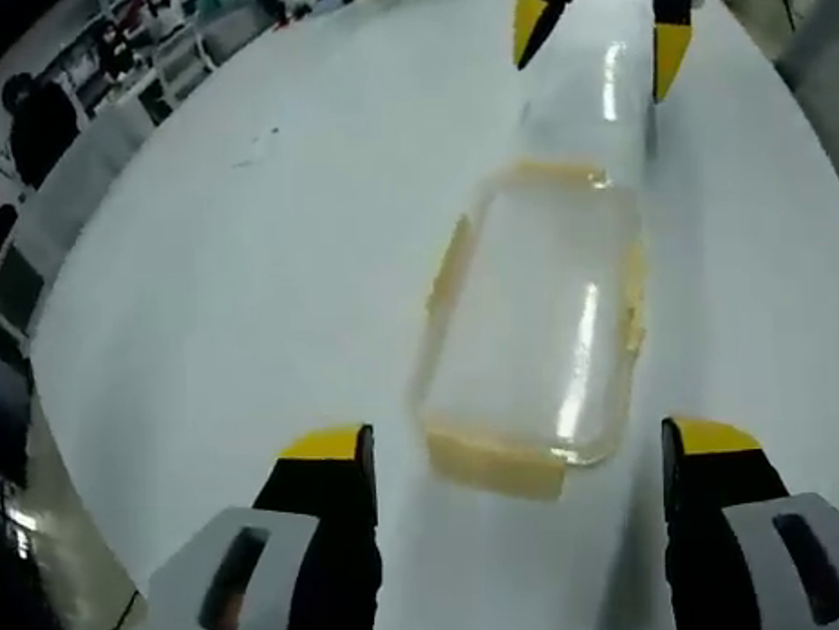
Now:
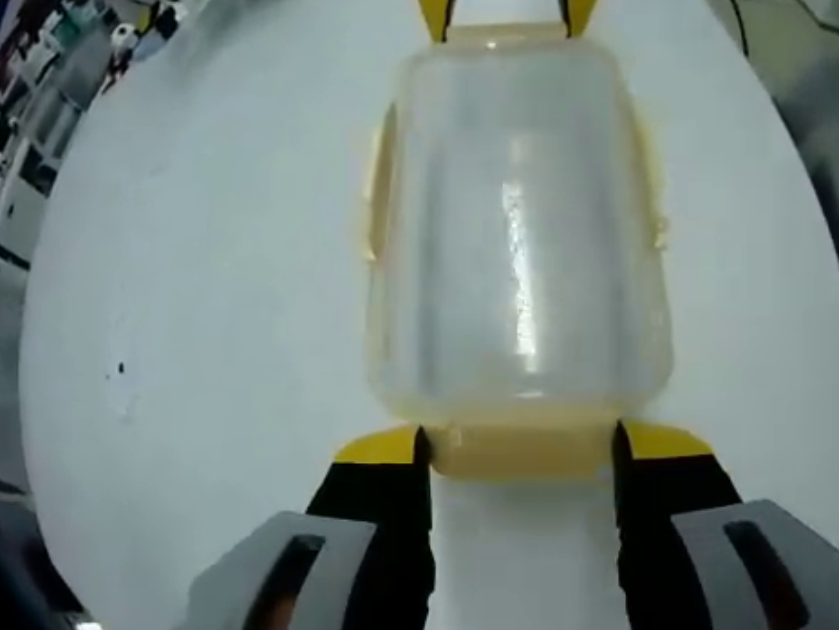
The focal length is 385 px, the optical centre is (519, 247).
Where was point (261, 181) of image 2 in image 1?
[440, 52]
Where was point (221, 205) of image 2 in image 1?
[406, 60]
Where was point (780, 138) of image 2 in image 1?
[770, 73]
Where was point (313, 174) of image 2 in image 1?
[479, 50]
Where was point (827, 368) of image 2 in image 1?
[804, 166]
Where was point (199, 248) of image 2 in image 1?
[383, 75]
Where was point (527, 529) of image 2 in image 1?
[574, 183]
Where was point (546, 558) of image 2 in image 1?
[584, 204]
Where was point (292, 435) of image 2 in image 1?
[423, 137]
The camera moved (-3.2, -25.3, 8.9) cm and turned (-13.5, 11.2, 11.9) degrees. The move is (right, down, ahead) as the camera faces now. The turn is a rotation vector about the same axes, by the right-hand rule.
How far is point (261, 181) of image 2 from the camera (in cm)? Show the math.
In image 1: (440, 52)
Lens distortion: too large to triangulate
Depth ~ 24.7 cm
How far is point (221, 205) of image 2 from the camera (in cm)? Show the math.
In image 1: (406, 60)
Lens distortion: too large to triangulate
Depth ~ 24.2 cm
